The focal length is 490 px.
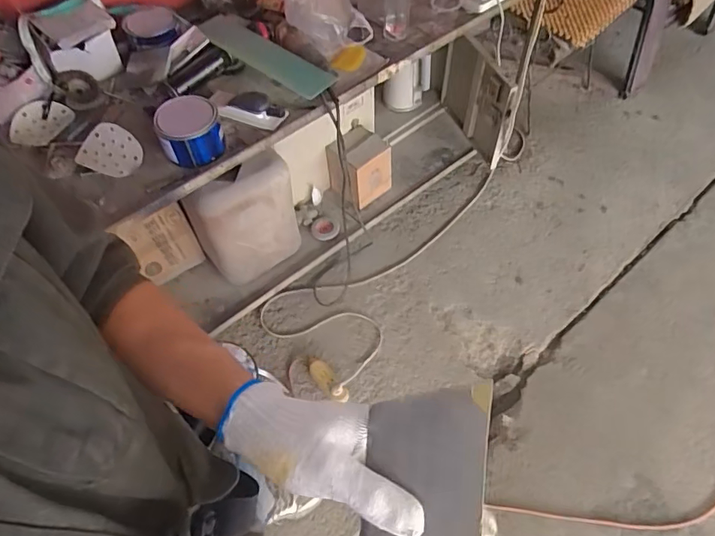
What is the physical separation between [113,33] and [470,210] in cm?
129.4

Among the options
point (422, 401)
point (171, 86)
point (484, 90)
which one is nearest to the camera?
point (422, 401)

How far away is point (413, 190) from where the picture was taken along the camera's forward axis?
171.4 centimetres

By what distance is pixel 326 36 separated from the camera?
121.7cm

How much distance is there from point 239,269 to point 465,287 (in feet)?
2.561

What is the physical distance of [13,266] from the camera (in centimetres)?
23.2

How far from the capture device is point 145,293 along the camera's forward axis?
14.79 inches

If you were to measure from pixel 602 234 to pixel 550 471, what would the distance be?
883 mm

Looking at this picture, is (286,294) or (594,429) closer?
(594,429)

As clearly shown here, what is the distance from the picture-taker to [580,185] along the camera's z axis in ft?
6.280

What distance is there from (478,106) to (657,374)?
1043 mm

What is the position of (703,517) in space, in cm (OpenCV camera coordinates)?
(87.7, 63.4, 123.4)

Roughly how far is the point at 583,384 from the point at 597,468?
24.9 centimetres

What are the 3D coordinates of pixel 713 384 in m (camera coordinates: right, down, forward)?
(1.056, 0.346, 1.443)

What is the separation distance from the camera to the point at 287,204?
1358 millimetres

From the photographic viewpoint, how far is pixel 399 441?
0.304 metres

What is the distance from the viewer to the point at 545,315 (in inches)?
63.90

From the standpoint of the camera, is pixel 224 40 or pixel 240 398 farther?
pixel 224 40

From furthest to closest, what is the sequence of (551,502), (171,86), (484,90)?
(484,90)
(551,502)
(171,86)

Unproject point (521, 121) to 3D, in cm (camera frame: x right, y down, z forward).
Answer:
(70.5, -62.7, 209.1)

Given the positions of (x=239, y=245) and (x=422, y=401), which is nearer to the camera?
(x=422, y=401)

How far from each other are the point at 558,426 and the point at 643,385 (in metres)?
0.298

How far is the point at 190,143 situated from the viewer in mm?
1017
